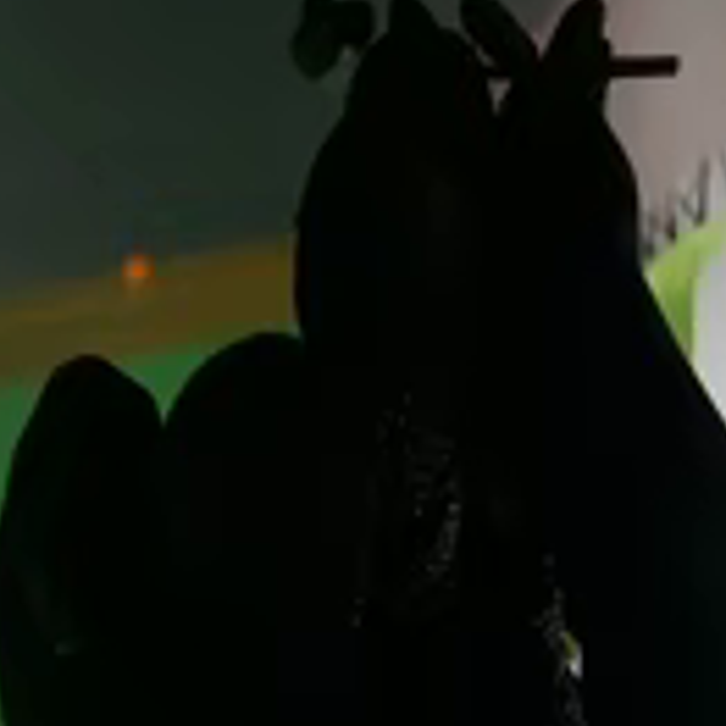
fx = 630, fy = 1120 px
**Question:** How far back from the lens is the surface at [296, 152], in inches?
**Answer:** Around 11.1 in.

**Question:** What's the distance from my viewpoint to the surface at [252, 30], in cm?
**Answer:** Around 21.4 cm.

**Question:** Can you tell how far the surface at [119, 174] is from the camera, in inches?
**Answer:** Around 10.0 in.

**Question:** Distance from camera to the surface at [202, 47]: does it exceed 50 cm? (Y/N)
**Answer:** N.

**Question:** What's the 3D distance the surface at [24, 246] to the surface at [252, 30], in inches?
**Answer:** Around 5.2 in.

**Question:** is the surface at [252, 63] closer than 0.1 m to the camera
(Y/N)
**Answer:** N.

